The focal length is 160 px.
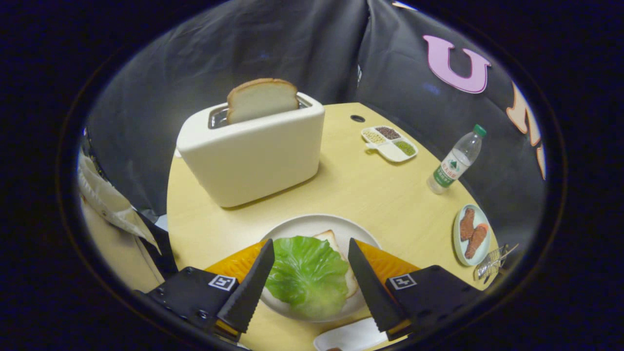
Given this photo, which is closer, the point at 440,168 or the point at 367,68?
the point at 440,168

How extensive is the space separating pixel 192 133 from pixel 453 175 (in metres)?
0.499

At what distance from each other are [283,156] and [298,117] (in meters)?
0.073

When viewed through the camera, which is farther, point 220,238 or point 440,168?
point 440,168

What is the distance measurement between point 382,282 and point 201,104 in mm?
854

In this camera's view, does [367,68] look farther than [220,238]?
Yes

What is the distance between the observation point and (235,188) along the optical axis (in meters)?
0.234

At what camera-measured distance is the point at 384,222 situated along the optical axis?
0.950 feet

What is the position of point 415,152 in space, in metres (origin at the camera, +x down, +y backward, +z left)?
(-0.102, -0.413, -0.299)

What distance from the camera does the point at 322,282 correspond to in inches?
6.64

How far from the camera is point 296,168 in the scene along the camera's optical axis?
0.276 meters

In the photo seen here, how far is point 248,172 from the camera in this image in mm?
221

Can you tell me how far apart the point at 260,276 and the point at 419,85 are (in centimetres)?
75.0

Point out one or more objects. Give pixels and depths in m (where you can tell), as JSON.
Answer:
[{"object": "cream toaster", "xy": [250, 153], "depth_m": 0.195}, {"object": "round white plate", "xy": [297, 227], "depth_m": 0.245}, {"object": "green cap", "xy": [479, 130]}, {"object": "pale wooden table", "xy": [380, 195], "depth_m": 0.329}, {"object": "crinkled green lettuce leaf", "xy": [307, 272], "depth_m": 0.175}]

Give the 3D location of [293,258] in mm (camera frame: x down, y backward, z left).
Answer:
(117, -188, 31)

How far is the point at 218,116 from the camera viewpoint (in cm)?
20.2

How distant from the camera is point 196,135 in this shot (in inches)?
5.94

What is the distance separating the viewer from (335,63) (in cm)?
54.8
